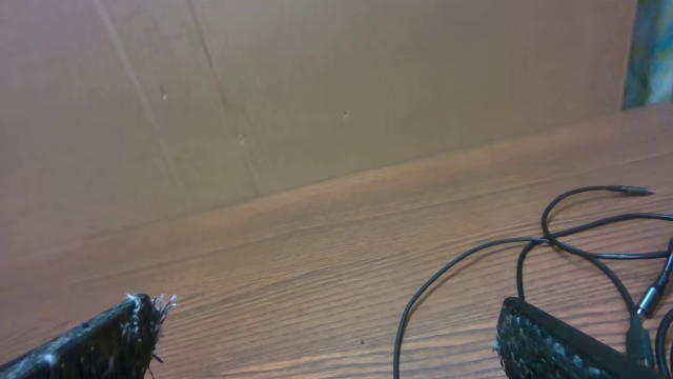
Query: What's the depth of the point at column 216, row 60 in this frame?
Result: 0.558 metres.
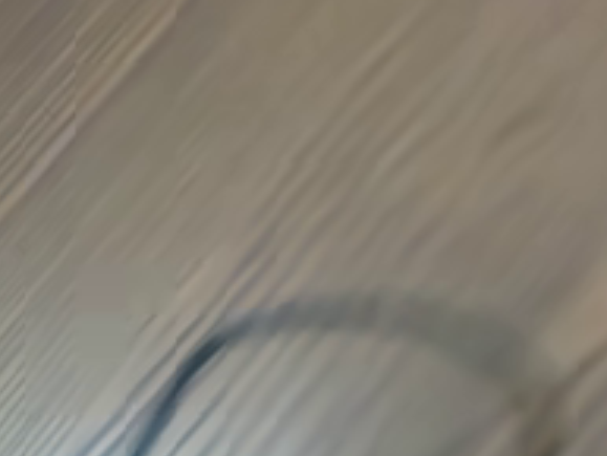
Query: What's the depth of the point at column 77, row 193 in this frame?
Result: 0.417 metres.
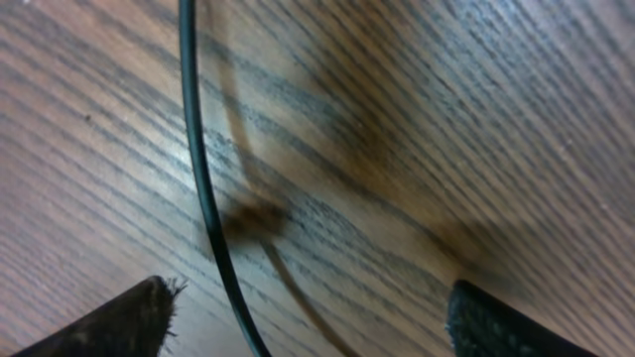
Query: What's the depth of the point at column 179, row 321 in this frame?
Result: 0.127 metres.
